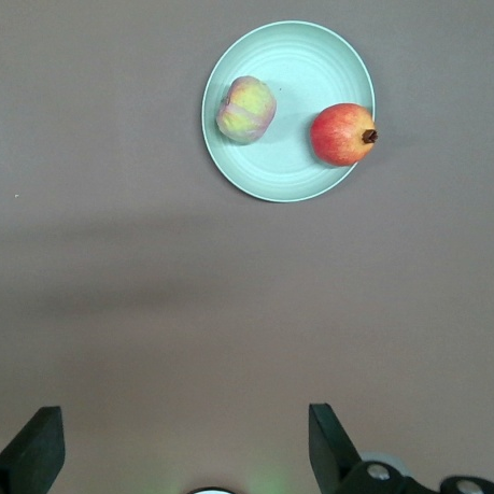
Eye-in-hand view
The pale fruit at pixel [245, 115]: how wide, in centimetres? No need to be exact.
6 cm
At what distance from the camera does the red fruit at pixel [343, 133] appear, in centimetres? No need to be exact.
49 cm
